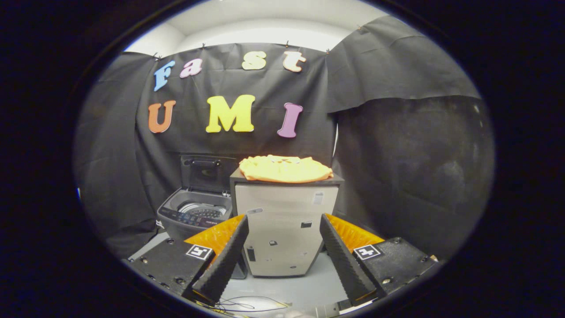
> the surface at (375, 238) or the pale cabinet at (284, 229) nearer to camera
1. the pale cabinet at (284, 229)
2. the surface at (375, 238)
2
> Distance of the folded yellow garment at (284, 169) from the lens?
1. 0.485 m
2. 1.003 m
1
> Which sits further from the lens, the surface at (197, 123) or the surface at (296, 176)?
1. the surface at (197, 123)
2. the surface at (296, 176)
1
